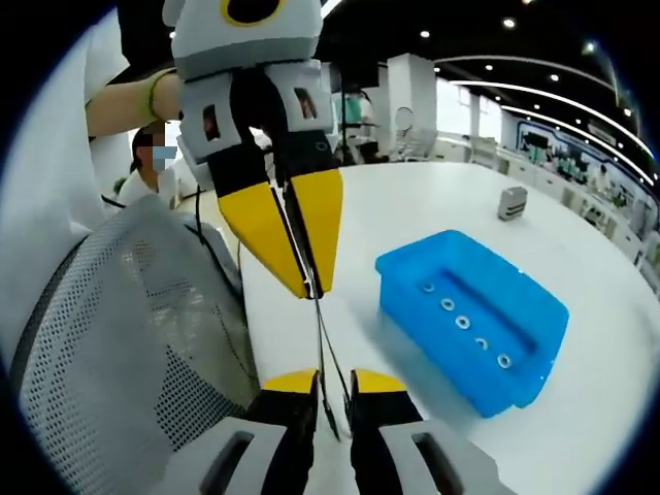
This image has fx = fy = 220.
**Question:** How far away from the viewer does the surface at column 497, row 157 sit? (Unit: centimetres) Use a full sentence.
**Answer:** The surface at column 497, row 157 sits 184.7 centimetres from the camera.

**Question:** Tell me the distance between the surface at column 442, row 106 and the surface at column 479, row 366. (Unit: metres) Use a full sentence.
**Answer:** distance from the surface at column 442, row 106 to the surface at column 479, row 366 is roughly 5.480 metres

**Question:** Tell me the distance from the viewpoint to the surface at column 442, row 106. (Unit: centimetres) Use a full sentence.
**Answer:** The range from the camera to the surface at column 442, row 106 is 348.0 centimetres.

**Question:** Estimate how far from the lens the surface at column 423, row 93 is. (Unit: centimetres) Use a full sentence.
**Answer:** Along the camera's viewing axis, the surface at column 423, row 93 is 263.4 centimetres out.

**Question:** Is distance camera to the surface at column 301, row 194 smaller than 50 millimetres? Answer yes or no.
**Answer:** no

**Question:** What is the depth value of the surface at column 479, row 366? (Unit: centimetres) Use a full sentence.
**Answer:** In this image, the depth of the surface at column 479, row 366 is roughly 10.3 centimetres.

